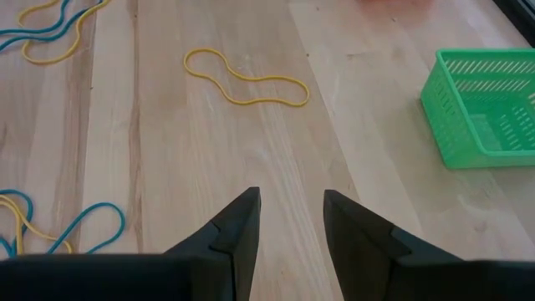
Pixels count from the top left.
Aiming the end effector at the green basket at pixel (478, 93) requires, in the camera image, a move up.
Relative to the gripper, the green basket is on the right.
